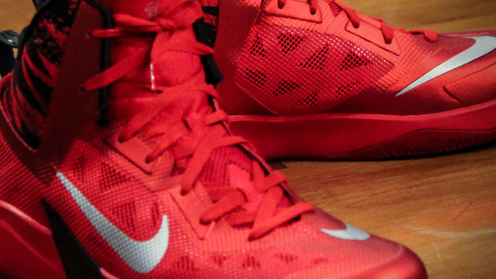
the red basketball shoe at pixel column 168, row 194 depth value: 67.6 cm
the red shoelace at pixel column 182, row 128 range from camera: 69.0 cm
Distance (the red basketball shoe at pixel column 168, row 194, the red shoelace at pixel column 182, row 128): 4.6 cm
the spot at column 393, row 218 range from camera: 79.5 cm
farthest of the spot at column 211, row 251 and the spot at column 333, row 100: the spot at column 333, row 100
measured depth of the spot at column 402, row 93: 85.8 cm
